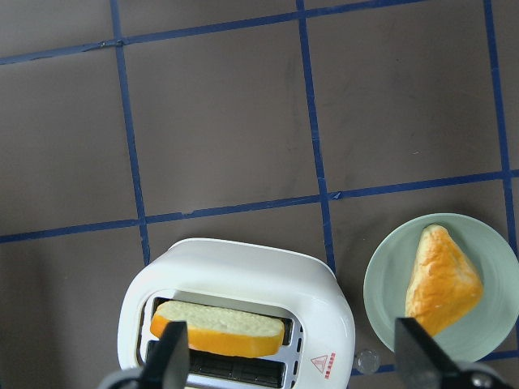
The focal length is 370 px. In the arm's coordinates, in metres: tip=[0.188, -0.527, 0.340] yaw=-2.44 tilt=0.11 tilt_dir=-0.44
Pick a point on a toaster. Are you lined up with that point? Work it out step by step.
Toaster: pixel (287, 285)
Going straight down, the gripper lands at: (283, 240)
Gap right in the image ≈ 0.002 m
Gap up in the image ≈ -0.025 m
Image right, in the arm's axes = (cos(yaw), sin(yaw)) = (cos(-2.44), sin(-2.44)) = (-0.764, -0.645)
Image up, in the arm's axes = (-sin(yaw), cos(yaw)) = (0.645, -0.764)
Move = gap right · image right + gap up · image up = 0.002 · (-0.764, -0.645) + (-0.025) · (0.645, -0.764) = (-0.018, 0.018) m
New position = tip + move = (0.188, -0.527) + (-0.018, 0.018) = (0.170, -0.509) m
Distance to move = √((-0.018)² + 0.018²) = 0.025 m
Lined up (within 0.02 m)? 0.025 ≥ 0.02, so no
